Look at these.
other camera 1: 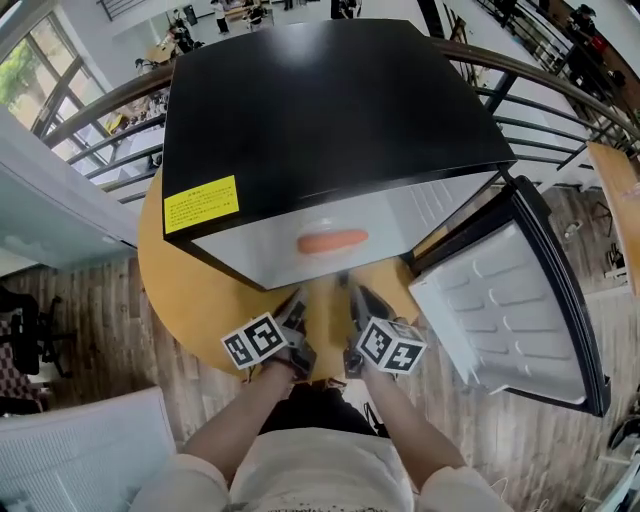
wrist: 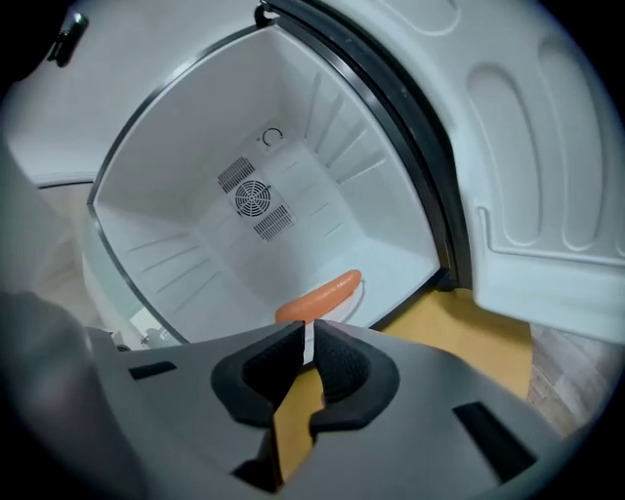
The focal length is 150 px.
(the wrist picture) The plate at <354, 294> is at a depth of 241mm.
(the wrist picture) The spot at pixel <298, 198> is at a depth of 329mm.
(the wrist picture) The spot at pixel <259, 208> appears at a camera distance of 323mm.
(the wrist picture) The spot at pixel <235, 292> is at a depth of 326mm.
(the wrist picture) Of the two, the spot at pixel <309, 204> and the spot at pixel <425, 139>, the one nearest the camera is the spot at pixel <425, 139>.
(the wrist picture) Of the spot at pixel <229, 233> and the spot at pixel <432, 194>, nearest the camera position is the spot at pixel <432, 194>.
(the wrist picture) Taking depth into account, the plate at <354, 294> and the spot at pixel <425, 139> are 229mm apart.
